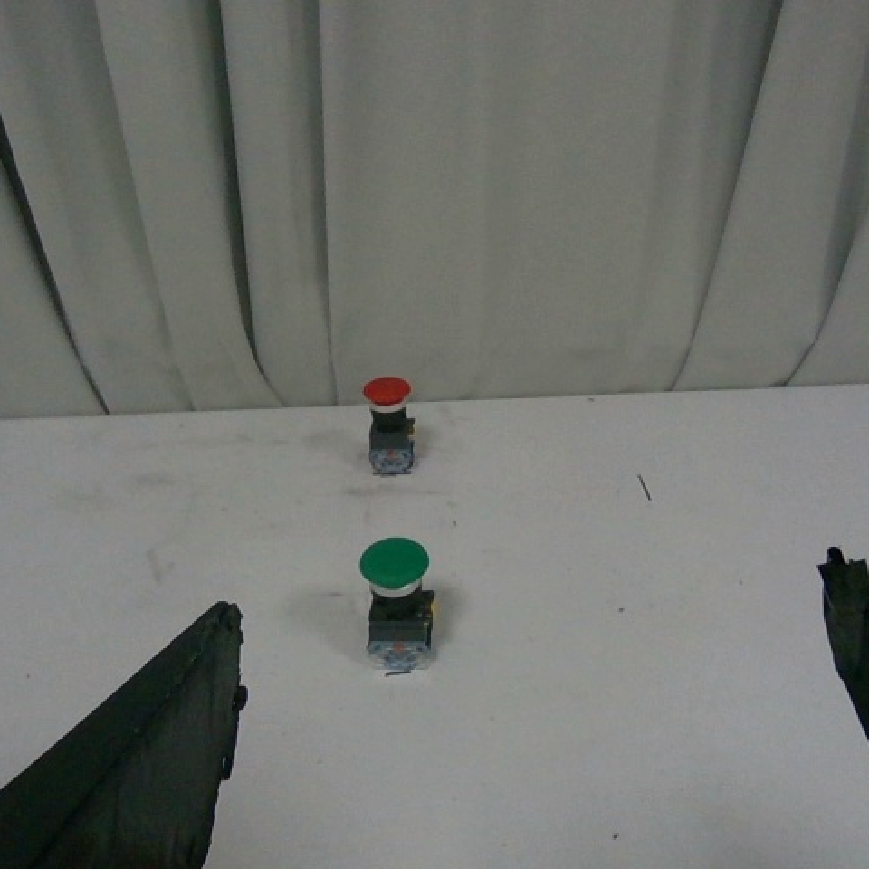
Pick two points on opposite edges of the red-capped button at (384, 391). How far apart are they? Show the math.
Real size ≈ 3.8 cm
Edge pixels: (362, 391), (410, 391)
Size in the image = 410 - 362 = 48 px
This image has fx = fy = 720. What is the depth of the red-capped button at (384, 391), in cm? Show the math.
Depth = focal length × real size / size in the image = 720 × 3.8 / 48 = 57.0 cm
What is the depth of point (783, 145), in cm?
56.6
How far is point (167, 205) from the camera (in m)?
0.57
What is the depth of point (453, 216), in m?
0.60
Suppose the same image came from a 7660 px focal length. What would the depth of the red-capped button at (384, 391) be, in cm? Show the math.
Depth = focal length × real size / size in the image = 7660 × 3.8 / 48 = 606.4 cm
